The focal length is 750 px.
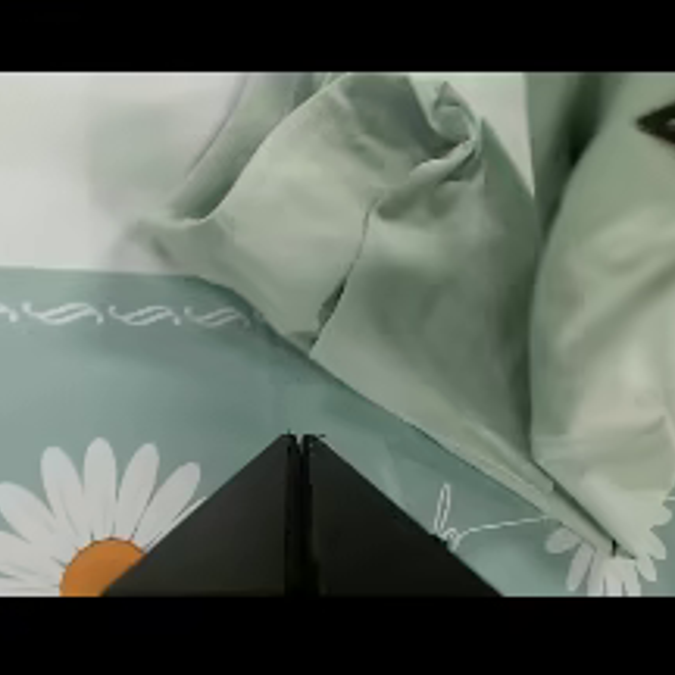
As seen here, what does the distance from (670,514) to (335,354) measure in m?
0.278

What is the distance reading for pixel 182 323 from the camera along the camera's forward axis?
33.7 centimetres

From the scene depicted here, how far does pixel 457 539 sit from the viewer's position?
40.3 centimetres

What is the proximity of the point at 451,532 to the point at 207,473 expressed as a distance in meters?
0.144

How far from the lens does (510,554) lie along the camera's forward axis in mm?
421

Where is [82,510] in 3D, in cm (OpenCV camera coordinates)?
(-10.3, 7.0, 29.9)

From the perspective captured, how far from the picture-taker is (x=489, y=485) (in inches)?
16.57

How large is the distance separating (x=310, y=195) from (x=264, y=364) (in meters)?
0.087

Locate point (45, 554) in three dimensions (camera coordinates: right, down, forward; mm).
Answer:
(-114, 85, 289)

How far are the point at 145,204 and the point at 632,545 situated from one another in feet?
1.148

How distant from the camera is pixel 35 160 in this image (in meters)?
0.311

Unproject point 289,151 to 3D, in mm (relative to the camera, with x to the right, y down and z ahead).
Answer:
(-24, -92, 371)

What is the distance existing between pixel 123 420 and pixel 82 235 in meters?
0.081

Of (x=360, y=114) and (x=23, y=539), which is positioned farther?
(x=360, y=114)

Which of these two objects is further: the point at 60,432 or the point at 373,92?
the point at 373,92

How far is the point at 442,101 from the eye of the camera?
0.406 meters

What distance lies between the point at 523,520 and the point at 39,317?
285 mm

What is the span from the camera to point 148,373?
1.063 ft

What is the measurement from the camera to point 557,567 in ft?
1.441

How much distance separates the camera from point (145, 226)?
33.4 cm
